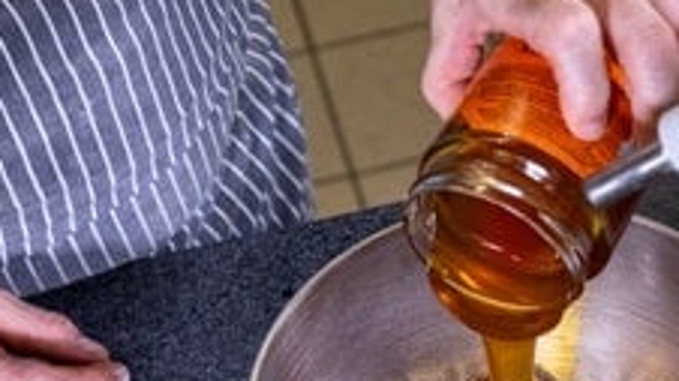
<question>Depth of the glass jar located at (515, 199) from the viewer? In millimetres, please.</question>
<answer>1069mm</answer>
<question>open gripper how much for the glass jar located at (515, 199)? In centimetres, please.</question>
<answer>8.3cm</answer>
